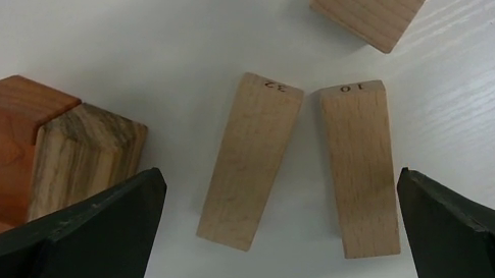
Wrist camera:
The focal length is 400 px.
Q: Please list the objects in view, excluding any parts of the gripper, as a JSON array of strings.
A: ["tan wooden block marked 32", "tan wooden block marked 10", "tan wooden block at the top edge", "streaked brown wooden block", "reddish-brown wooden piece"]
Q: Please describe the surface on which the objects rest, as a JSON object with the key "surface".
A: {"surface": "smooth, pale grey or white surface"}
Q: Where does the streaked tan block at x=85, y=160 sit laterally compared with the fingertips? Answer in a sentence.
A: To be in line with the streaked tan block at x=85, y=160, the fingertips should slide 71 mm left.
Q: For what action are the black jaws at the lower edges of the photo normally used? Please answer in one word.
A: Gripping
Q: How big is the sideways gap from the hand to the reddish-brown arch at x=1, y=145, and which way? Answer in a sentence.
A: I need to move sideways to line up with the reddish-brown arch at x=1, y=145, and the move is 119 mm left.
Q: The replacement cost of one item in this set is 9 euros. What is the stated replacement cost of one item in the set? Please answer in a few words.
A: 9 euros
